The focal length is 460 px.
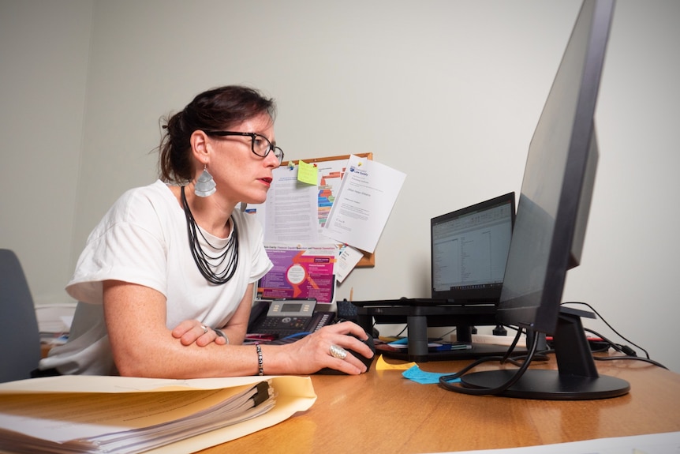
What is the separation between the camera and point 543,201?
59cm

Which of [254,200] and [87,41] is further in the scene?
[87,41]

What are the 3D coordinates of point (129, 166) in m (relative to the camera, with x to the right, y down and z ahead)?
(-1.03, -0.29, 2.27)

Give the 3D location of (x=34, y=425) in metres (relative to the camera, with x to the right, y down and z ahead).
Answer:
(-0.27, 0.17, 0.40)

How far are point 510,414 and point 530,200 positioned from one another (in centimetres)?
33

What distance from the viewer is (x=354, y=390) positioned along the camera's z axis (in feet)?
2.52

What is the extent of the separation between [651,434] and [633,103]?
1534 millimetres

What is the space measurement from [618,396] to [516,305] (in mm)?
189

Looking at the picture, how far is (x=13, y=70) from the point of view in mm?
1986

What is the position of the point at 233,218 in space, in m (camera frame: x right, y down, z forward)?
(-0.31, -0.03, 1.34)

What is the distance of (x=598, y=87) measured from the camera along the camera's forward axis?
44 centimetres

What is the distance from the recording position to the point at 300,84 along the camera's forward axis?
202 cm

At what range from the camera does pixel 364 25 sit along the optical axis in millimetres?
1956

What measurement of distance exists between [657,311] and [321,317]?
43.8 inches

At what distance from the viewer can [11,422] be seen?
41 centimetres

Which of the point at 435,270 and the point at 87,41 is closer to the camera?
the point at 435,270

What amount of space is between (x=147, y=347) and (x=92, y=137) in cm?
192

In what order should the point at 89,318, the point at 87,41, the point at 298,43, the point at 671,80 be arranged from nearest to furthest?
the point at 89,318, the point at 671,80, the point at 298,43, the point at 87,41

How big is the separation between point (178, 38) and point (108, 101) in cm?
49

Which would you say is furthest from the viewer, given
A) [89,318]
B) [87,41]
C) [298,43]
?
[87,41]

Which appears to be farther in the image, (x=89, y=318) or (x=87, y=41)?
(x=87, y=41)

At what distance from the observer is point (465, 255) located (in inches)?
56.9

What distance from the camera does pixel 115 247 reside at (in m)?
0.92
